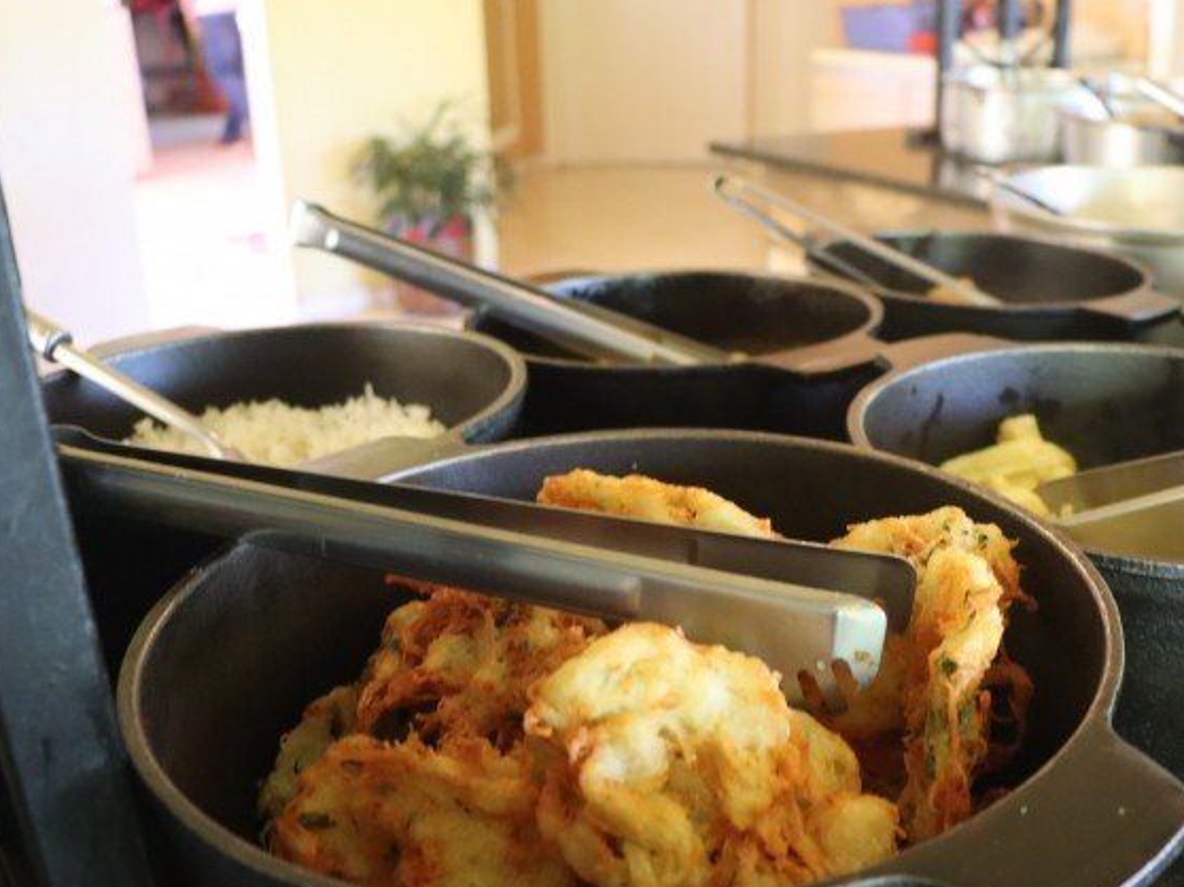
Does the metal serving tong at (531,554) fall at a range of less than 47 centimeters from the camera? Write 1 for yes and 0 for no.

0

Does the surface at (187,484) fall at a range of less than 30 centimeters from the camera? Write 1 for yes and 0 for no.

0

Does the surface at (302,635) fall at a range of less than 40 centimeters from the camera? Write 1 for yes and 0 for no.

0

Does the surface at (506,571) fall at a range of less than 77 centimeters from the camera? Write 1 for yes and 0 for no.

1

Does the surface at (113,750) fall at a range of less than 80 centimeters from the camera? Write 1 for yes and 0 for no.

1

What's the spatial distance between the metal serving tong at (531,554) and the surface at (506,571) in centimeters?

1.1

